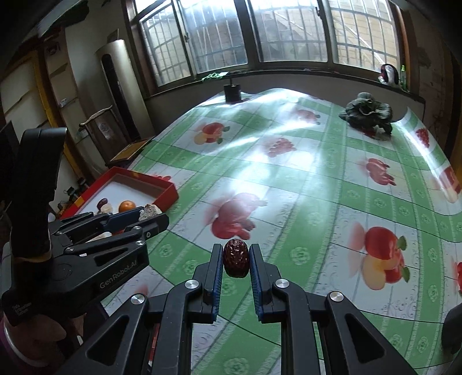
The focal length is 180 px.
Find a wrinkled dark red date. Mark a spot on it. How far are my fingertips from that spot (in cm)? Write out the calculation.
Where the fingertips would meet: at (233, 253), depth ≈ 12.9 cm
Wrinkled dark red date: at (236, 261), depth ≈ 10.6 cm
Ahead = object depth - fingertip depth = 10.6 - 12.9 = -2.3 cm
Right of the fingertips ≈ 0.2 cm
Down from the fingertips ≈ -0.2 cm
Straight-line distance = √(ahead² + right² + down²) = √((-2.3)² + 0.2² + (-0.2)²) = 2.3 cm
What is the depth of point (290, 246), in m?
0.195
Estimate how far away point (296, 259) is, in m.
0.182
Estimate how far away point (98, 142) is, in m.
1.288
